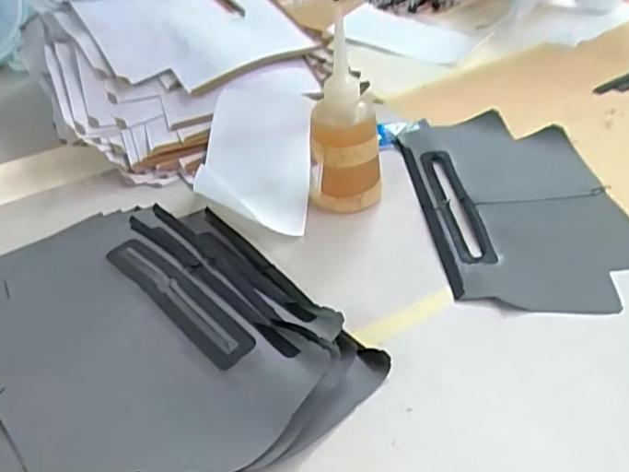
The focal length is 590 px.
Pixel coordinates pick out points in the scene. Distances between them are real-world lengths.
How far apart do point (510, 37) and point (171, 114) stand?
0.607 meters

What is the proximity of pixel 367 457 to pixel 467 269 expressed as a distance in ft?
0.594

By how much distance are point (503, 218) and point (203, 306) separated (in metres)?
0.262

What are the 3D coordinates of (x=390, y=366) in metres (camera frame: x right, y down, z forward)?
(0.049, 0.084, 0.384)

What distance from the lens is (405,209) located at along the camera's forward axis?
1.711ft

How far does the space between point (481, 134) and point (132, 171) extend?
0.363 meters

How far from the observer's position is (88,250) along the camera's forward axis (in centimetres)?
49.3

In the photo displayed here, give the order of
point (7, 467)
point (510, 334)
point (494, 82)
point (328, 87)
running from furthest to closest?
point (494, 82)
point (328, 87)
point (510, 334)
point (7, 467)

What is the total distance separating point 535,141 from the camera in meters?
0.611

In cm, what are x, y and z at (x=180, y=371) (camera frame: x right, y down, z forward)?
(-8.4, 8.6, 37.2)

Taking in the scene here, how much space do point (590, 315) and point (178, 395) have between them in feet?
0.914

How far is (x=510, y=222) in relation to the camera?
49.7 cm

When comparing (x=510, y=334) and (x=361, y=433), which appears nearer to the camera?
(x=361, y=433)

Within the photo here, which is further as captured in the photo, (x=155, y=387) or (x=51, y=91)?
(x=51, y=91)

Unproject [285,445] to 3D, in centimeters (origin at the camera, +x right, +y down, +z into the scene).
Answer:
(-1.7, 11.8, 33.5)

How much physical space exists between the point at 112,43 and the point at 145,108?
110mm

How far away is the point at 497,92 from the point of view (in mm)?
765

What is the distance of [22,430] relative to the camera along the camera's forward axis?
0.354 metres

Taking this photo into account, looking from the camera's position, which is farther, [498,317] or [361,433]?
[498,317]

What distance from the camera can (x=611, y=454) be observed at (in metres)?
0.328

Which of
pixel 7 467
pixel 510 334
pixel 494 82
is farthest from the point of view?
pixel 494 82

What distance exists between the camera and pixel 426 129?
647 mm

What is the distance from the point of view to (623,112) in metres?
0.645
